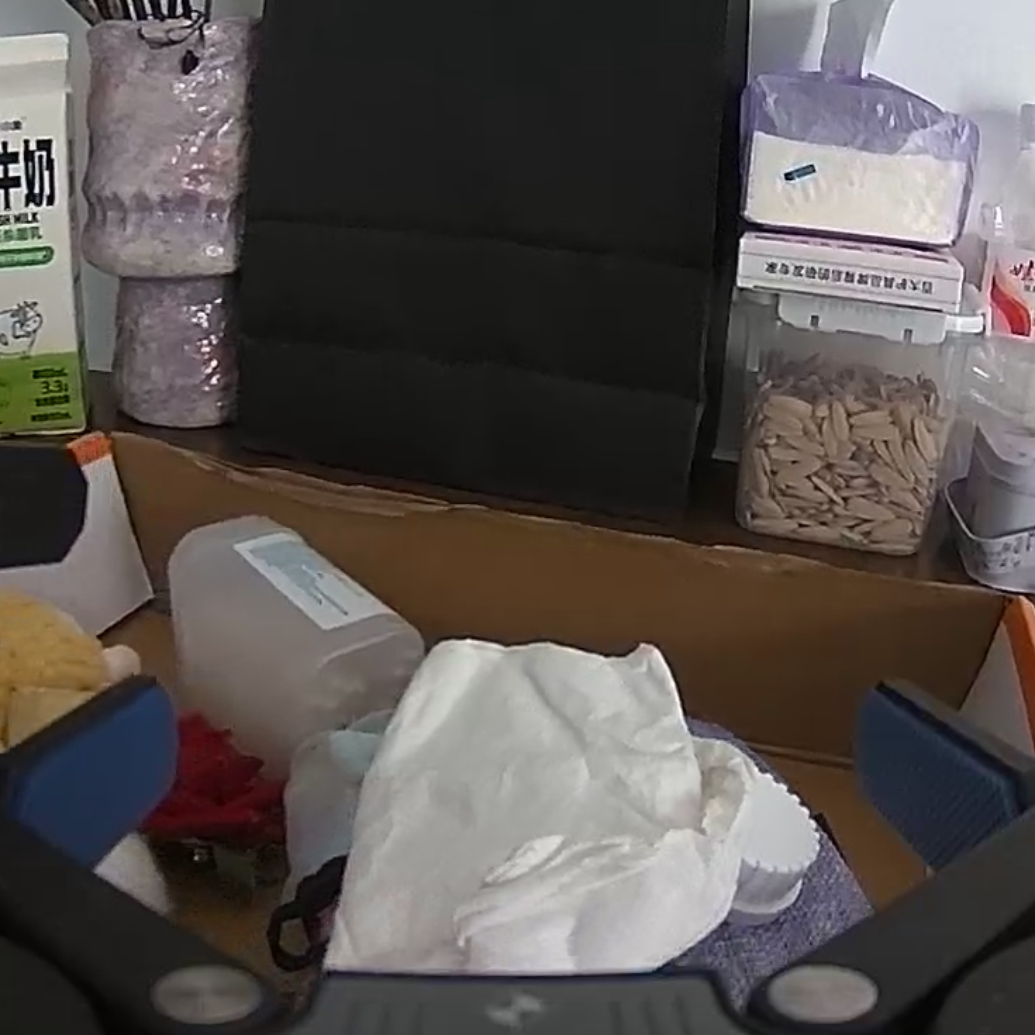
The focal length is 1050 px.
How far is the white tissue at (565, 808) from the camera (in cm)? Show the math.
Actual span ≈ 7.5 cm
Edges: (359, 804), (739, 813)
Span in the image = √((739 - 359)² + (813 - 804)²) = 380 px
Depth = focal length · actual span / span in the image = 1050 · 7.5 / 380 = 20.7 cm
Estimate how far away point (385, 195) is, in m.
0.521
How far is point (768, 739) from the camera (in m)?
0.325
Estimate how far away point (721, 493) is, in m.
0.539
